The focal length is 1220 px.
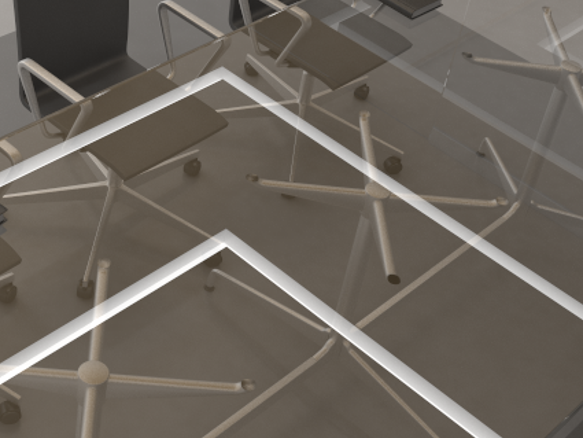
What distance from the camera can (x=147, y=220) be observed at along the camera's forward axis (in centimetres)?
273

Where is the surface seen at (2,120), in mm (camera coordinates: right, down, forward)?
(-981, -332, 4058)

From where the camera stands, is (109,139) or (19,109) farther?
(19,109)

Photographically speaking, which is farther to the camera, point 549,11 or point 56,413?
point 549,11

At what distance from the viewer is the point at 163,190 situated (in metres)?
2.81

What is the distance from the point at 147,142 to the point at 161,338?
0.64 m

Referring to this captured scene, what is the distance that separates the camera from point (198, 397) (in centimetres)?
237

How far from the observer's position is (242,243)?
2.72m

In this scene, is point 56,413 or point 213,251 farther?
point 213,251

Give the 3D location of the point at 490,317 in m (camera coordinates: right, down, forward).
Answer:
(0.42, 0.21, 2.68)

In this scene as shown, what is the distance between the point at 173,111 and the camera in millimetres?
3046

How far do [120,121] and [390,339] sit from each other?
0.89m

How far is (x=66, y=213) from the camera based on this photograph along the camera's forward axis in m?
2.70

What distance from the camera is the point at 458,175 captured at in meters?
3.05

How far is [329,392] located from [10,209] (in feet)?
2.68

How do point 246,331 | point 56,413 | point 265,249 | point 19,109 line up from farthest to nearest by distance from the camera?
1. point 19,109
2. point 265,249
3. point 246,331
4. point 56,413

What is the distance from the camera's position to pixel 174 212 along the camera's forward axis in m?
2.76

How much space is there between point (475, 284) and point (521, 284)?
0.36 ft

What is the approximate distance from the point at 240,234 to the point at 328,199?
26 cm

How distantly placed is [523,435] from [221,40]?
141cm

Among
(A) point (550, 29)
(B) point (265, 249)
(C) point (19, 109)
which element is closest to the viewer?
(B) point (265, 249)

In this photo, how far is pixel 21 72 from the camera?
10.7ft

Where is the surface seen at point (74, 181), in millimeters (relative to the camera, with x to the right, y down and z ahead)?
(-499, -84, 2782)
